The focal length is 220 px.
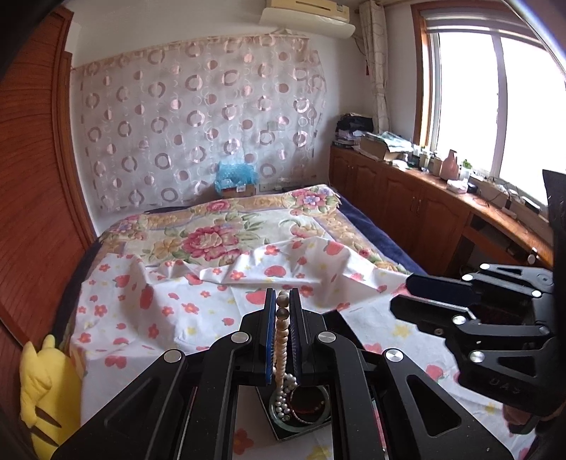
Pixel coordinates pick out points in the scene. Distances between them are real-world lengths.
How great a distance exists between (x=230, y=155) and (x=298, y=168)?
0.67 meters

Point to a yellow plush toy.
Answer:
(46, 389)

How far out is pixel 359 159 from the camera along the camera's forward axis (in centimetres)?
172.4

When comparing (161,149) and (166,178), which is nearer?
(161,149)

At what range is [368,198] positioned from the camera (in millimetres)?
1730

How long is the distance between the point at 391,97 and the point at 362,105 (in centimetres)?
37.0

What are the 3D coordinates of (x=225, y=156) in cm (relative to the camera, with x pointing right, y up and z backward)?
(-51.3, 75.3, -181.3)

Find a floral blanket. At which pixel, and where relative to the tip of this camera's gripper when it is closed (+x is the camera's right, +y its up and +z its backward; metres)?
(213,240), offset (-0.328, 0.034, -0.859)

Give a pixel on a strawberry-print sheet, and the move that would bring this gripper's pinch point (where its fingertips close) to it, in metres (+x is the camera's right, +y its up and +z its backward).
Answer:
(177,318), offset (-0.282, -0.173, -0.379)

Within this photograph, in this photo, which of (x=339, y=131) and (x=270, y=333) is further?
(x=339, y=131)

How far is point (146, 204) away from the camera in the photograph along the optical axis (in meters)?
1.71

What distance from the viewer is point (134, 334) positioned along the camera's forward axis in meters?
0.49

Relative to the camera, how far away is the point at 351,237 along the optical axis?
1015mm

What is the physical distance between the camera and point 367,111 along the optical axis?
1.82m

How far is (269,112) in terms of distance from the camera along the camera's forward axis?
1.70 meters

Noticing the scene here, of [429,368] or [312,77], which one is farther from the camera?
[312,77]

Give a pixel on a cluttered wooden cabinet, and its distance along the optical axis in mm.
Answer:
(424, 197), 1189 mm

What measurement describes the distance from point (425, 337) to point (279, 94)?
6.552 ft

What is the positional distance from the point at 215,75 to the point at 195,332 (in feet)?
6.08

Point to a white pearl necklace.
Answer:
[281, 340]

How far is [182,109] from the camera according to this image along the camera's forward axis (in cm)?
142.3

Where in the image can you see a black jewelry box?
[283,430]

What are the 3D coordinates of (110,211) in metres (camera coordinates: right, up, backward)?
(-1.637, 0.281, -1.578)
